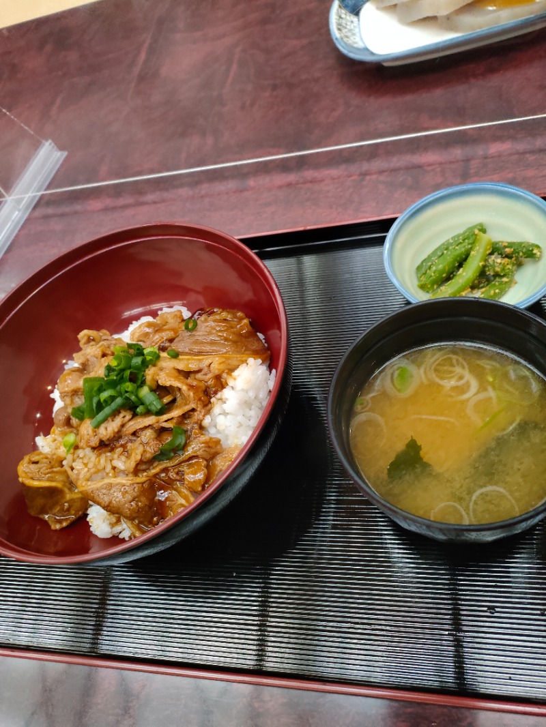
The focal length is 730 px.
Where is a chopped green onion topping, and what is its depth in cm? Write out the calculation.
Position in the image: (120, 386)
Edges: (79, 420), (159, 352)
Size in the image = √((159 − 79)² + (420 − 352)²) = 105 px
True size ≈ 5.1 cm
Distance from the camera = focal length × true size ÷ size in the image = 730 × 5.1 ÷ 105 = 35.5 cm
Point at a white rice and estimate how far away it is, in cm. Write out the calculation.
Position in the image: (217, 423)
Edges: (88, 508), (267, 366)
Size in the image = √((267 − 88)² + (508 − 366)²) = 228 px
True size ≈ 10.7 cm
Distance from the camera = focal length × true size ÷ size in the image = 730 × 10.7 ÷ 228 = 34.3 cm
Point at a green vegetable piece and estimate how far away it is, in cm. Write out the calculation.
Position in the image: (446, 258)
Edges: (418, 286), (481, 223)
Size in the image = √((481 − 418)² + (286 − 223)²) = 89 px
True size ≈ 4.3 cm
Distance from the camera = focal length × true size ÷ size in the image = 730 × 4.3 ÷ 89 = 35.3 cm
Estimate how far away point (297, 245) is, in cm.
40.4
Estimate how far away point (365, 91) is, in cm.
47.4
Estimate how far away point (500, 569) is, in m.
0.288
